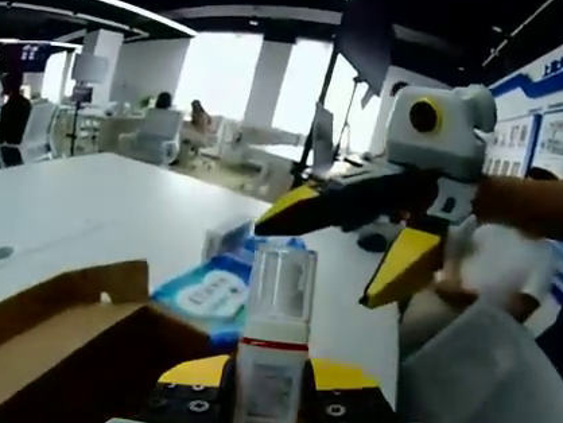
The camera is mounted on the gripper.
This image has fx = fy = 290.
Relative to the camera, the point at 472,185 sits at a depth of 17.6cm.
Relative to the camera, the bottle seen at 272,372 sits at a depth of 9.7cm.
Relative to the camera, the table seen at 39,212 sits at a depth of 45.2cm.
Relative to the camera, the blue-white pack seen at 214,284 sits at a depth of 35.5cm.
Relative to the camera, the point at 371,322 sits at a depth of 42.1cm.
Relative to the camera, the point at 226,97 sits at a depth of 447.8cm.
